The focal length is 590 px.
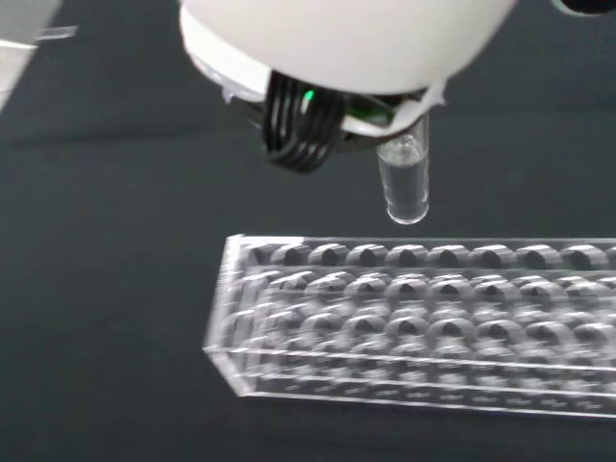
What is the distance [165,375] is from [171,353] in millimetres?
17

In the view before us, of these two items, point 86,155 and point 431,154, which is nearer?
point 431,154

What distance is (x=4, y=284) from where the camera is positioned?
48.8cm

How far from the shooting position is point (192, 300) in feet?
1.47

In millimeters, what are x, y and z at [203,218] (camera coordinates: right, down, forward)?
(-90, -11, 494)

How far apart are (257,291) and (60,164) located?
0.848ft

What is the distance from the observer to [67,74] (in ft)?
2.12

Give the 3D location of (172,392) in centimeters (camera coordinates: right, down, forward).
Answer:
(-9.5, 11.1, 40.8)

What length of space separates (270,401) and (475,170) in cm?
24.4

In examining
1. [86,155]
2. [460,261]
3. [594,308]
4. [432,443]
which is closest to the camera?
[432,443]

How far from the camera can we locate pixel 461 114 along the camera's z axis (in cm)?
51.7

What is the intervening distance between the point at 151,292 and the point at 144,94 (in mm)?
240

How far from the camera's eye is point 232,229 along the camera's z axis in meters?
0.48

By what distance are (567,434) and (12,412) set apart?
368 millimetres

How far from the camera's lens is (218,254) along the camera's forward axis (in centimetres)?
47.0

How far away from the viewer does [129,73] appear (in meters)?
0.63

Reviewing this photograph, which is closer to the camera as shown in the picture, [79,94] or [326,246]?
[326,246]

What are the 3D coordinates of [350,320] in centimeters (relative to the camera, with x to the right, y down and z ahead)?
(2.8, 6.3, 41.3)

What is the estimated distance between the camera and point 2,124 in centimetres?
61.3

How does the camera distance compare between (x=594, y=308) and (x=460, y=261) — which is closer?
(x=594, y=308)

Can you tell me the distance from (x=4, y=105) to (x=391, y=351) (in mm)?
497

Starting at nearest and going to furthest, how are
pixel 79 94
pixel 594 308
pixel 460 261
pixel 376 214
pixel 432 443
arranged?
pixel 432 443
pixel 594 308
pixel 460 261
pixel 376 214
pixel 79 94

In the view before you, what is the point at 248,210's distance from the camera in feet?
1.61
